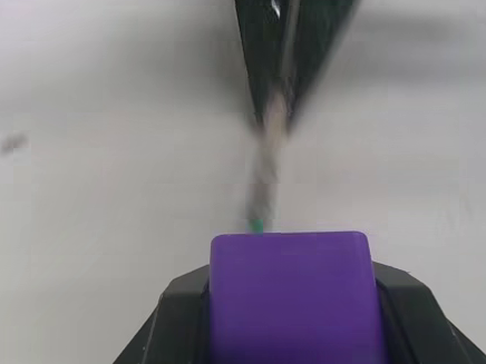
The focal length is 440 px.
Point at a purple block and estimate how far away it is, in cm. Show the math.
Pixel: (295, 320)
Edge pixels: (210, 323), (379, 318)
Size in pixels = √((379 - 210)² + (323 - 318)²) = 169 px
Actual size ≈ 2.7 cm
Depth = focal length × actual size / size in pixels = 440 × 2.7 / 169 = 7.0 cm
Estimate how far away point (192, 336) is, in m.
0.067
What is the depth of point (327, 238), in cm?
7.7
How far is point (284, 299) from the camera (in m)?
0.072
